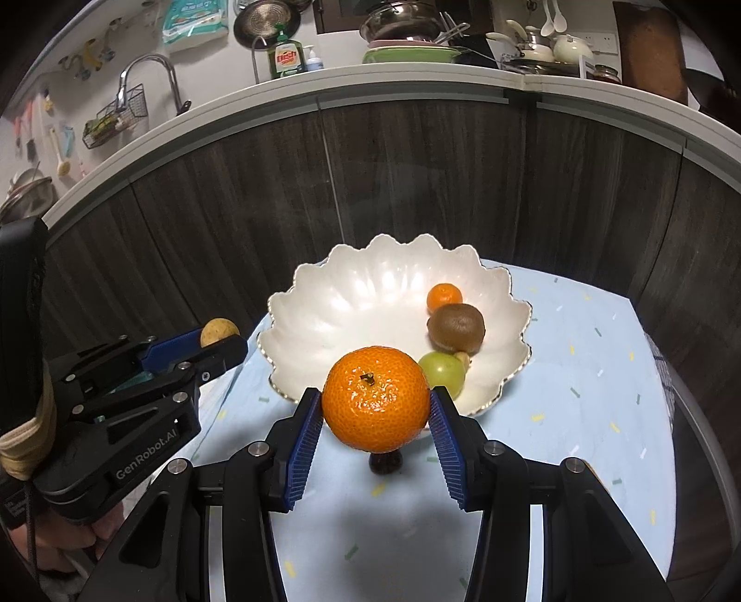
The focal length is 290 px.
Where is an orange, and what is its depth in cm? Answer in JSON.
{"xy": [376, 391], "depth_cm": 10.1}
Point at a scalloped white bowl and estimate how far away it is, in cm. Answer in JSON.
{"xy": [364, 297], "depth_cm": 38.8}
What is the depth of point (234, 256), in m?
0.533
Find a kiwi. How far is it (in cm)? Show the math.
Location: (456, 324)
Edges: (428, 328), (485, 328)
Size in pixels = 485 - 428 = 57 px
Physical size: about 6.0 cm
Depth = focal length * physical size / size in pixels = 290 * 6.0 / 57 = 30.5 cm
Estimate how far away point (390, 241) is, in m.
0.388
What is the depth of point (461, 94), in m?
0.412
